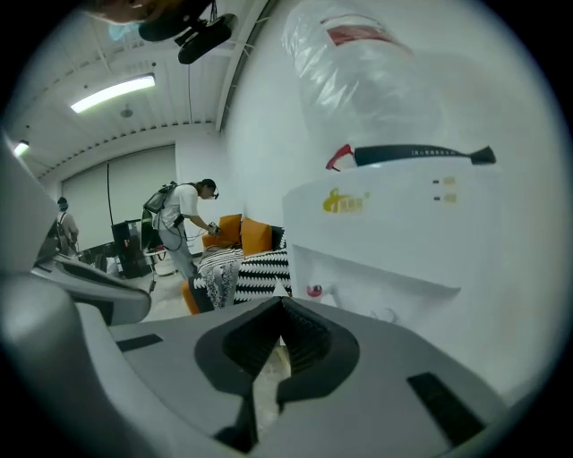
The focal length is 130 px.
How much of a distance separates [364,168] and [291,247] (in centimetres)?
18.6

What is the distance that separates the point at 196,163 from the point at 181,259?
2.11 meters

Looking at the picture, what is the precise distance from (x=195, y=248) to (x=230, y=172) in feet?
5.52

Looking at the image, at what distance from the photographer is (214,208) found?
2506 mm

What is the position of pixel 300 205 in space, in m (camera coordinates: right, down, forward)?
(0.023, -0.039, 0.211)

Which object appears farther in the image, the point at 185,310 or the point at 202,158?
the point at 202,158

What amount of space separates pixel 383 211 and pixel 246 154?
1.61 metres

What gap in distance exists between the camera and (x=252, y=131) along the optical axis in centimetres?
113.3

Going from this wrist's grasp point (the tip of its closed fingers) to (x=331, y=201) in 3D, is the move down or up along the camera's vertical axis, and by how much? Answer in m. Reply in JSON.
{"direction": "up", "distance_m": 0.087}

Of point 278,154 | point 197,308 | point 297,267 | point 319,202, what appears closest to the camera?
point 319,202

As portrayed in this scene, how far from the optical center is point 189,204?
3.929 ft

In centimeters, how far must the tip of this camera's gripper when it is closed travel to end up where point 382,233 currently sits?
10.9

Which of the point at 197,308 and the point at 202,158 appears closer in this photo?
the point at 197,308

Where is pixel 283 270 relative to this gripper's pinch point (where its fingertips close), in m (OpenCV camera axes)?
(-0.005, 0.151, 0.558)

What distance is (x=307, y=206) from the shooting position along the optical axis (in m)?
0.20

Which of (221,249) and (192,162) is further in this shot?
(192,162)

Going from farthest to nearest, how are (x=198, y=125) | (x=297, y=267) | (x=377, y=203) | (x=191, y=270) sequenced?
(x=198, y=125)
(x=191, y=270)
(x=297, y=267)
(x=377, y=203)

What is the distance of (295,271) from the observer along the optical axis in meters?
0.27

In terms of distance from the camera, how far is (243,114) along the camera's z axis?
130.0cm

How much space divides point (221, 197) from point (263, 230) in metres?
2.13

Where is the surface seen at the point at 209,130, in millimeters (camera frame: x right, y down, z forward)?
(-1675, -2193, 2325)

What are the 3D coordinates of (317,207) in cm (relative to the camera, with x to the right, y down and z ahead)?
(4.3, -3.0, 17.9)

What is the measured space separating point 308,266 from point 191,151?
327.4 centimetres

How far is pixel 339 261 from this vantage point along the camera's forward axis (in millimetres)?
203

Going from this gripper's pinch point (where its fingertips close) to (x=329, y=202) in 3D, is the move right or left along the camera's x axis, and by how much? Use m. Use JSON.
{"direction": "right", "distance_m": 0.060}

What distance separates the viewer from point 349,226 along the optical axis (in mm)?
140

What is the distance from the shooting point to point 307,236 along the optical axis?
0.684 ft
